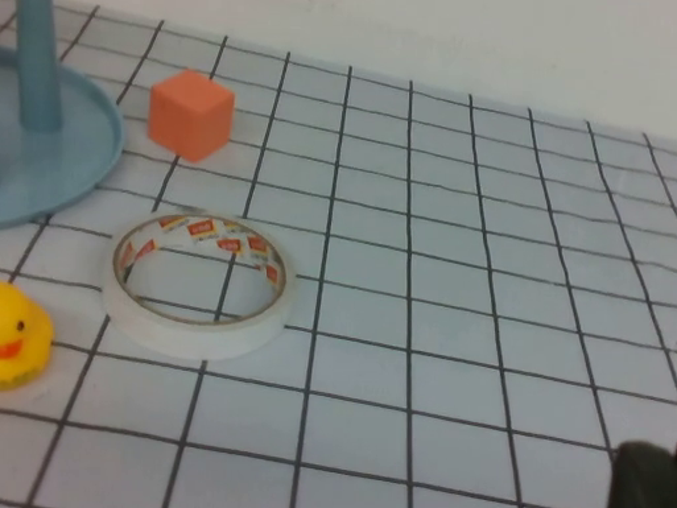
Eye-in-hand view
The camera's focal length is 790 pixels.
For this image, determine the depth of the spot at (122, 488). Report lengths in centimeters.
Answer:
30.3 cm
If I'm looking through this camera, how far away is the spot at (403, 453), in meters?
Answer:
0.346 m
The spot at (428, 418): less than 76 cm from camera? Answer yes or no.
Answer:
yes
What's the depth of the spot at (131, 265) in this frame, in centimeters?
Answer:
39.8 cm
